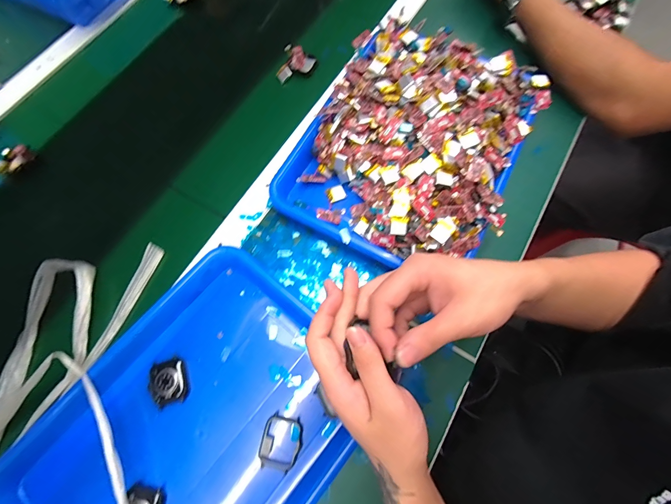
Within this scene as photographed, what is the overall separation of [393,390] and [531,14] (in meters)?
0.535

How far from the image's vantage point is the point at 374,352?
0.750 ft

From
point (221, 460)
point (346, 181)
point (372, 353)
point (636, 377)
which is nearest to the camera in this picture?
point (372, 353)

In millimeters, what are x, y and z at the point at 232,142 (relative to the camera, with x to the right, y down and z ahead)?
(-158, -167, 490)

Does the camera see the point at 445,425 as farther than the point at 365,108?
No

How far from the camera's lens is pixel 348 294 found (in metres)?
0.255

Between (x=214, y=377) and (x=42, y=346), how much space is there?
20.5 centimetres

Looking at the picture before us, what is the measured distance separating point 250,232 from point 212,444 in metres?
0.234

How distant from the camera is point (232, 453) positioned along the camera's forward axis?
1.040ft

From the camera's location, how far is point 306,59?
0.485 m

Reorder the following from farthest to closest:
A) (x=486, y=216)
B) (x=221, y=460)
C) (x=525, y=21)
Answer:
1. (x=525, y=21)
2. (x=486, y=216)
3. (x=221, y=460)

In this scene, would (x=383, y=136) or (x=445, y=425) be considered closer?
(x=445, y=425)

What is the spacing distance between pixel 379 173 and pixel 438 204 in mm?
74

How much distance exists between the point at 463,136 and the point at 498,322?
232 millimetres

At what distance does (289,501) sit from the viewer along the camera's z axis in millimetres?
306

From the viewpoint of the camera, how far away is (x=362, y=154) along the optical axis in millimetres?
382

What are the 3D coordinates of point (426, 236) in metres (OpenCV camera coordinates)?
(0.098, -0.017, 0.343)

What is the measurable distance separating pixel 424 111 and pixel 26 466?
22.04 inches

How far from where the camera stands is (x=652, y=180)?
59.6cm

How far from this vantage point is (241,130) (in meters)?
0.495

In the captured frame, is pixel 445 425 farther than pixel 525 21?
No

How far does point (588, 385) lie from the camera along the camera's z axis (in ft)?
0.962

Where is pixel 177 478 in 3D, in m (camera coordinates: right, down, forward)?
(-0.154, 0.221, 0.307)
